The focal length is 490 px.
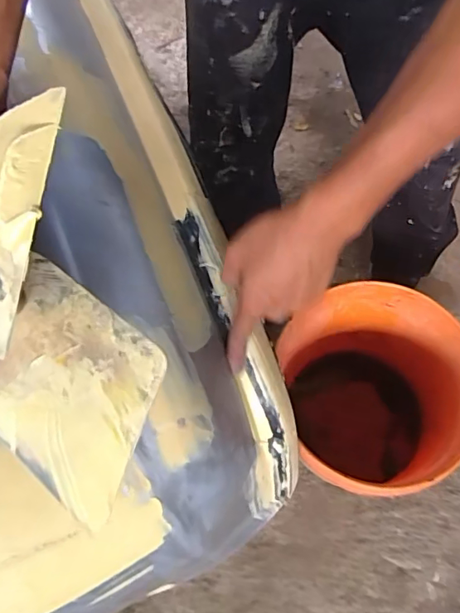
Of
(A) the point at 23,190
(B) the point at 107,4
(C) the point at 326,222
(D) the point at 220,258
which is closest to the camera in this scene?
(A) the point at 23,190

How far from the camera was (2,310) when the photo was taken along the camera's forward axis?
0.858 ft

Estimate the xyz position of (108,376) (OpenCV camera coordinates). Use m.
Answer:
(-0.063, 0.036, 0.267)

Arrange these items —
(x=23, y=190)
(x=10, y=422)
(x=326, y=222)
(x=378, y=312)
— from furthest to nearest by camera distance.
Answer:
(x=378, y=312) > (x=326, y=222) > (x=10, y=422) > (x=23, y=190)

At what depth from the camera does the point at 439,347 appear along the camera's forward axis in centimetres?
81.8

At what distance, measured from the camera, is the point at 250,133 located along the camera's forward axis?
65.6cm

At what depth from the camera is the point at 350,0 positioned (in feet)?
1.795

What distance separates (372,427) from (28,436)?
75.6cm

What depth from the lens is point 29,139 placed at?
26.3cm

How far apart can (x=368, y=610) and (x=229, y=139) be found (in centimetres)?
84.6

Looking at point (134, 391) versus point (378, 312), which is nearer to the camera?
point (134, 391)

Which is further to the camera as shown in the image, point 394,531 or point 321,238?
point 394,531

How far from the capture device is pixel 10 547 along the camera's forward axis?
0.325 meters

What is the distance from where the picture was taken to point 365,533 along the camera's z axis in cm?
92.7

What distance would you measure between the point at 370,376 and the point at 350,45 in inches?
25.51

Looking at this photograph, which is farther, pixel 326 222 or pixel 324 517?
pixel 324 517

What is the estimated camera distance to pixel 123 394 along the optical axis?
26.2cm

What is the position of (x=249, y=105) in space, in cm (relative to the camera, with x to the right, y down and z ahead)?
(2.6, -25.8, 61.8)

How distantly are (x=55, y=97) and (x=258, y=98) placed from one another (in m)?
0.411

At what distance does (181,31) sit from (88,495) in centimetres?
147.4

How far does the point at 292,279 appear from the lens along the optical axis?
1.256ft

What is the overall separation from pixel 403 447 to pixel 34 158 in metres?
0.867

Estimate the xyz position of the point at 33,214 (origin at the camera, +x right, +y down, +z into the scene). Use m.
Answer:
(-0.100, -0.048, 0.257)
